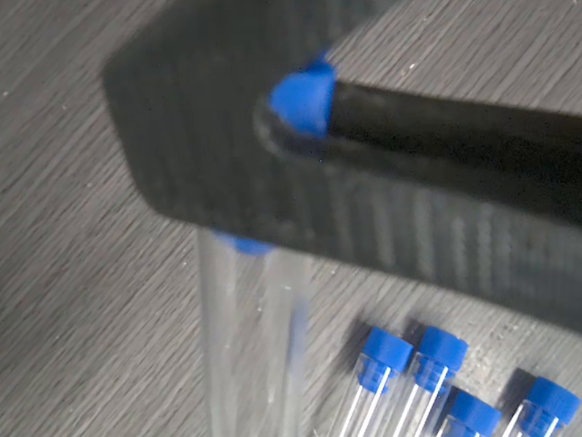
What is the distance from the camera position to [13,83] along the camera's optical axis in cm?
16.8

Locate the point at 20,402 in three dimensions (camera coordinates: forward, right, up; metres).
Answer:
(0.159, -0.095, -0.060)

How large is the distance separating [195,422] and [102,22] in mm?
139

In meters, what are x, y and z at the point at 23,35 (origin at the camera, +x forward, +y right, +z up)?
(0.170, -0.095, 0.061)

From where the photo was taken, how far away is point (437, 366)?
0.180m

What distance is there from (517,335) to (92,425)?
0.539ft

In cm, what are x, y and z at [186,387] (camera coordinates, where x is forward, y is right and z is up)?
(17.1, -3.8, -5.7)

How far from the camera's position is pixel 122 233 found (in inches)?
6.75

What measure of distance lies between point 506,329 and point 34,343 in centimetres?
17.8

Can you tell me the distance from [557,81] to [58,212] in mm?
198

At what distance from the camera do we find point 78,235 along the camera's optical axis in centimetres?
16.8

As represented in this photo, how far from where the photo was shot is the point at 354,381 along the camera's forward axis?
7.28 inches

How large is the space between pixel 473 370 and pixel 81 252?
6.07 inches

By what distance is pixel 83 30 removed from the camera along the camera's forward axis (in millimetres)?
174

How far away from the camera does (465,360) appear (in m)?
0.196

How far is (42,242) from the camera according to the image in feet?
0.543

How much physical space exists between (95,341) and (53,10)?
11.1 centimetres

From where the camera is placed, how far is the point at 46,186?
0.549 ft
